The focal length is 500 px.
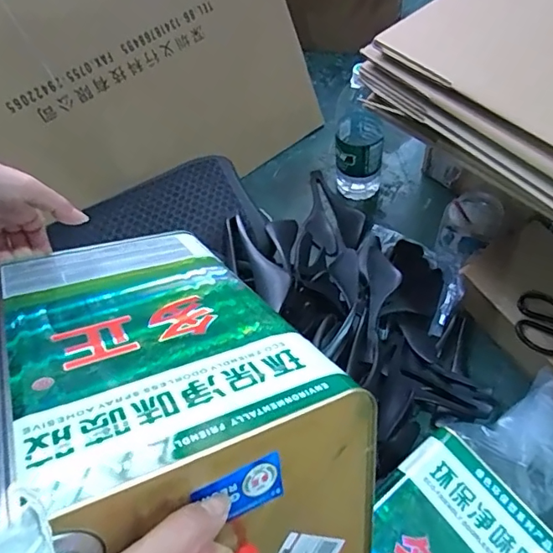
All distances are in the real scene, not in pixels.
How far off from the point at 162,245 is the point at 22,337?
0.656ft

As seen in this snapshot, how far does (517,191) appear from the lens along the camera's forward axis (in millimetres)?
686

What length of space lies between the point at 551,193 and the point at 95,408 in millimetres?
584

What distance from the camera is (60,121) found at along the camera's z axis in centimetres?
96.7

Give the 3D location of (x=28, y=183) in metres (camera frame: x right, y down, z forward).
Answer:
(-0.224, -0.087, 0.464)

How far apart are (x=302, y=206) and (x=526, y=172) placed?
2.022 feet

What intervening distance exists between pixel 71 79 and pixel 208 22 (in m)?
0.306

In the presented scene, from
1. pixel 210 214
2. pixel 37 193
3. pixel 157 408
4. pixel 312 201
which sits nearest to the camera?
pixel 157 408

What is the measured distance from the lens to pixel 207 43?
1062 mm

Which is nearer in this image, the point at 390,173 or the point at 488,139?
the point at 488,139

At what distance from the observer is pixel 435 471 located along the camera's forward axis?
0.624m

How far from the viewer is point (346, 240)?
1129 millimetres

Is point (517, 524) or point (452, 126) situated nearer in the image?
point (517, 524)

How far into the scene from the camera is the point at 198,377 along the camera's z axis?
0.344 metres

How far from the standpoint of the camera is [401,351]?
35.67 inches

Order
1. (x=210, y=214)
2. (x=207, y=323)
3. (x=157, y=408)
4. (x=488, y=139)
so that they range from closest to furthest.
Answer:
(x=157, y=408) < (x=207, y=323) < (x=488, y=139) < (x=210, y=214)

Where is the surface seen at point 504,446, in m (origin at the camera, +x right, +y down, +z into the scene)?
(0.355, 0.258, 0.787)

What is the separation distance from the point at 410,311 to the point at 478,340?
0.491 feet

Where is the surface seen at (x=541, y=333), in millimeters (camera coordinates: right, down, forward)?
(429, 87, 803)

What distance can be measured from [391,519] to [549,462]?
12.48 inches

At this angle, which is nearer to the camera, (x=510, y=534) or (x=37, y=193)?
(x=37, y=193)

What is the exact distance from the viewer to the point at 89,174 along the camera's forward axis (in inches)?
39.93

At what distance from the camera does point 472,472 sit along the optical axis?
0.618m
